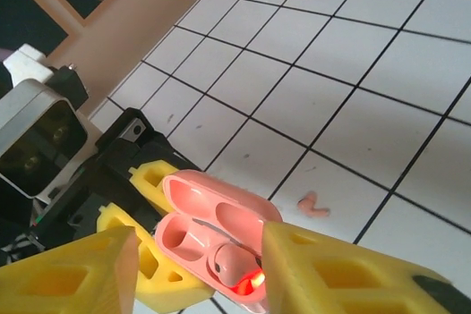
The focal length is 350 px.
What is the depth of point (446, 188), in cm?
32.7
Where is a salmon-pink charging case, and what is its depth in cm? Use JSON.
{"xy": [218, 215], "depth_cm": 14.5}
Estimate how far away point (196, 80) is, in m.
0.594
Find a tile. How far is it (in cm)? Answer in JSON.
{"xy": [376, 132], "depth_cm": 39.1}
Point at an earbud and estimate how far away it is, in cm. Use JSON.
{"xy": [231, 262], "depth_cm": 13.1}
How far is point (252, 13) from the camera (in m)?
0.624
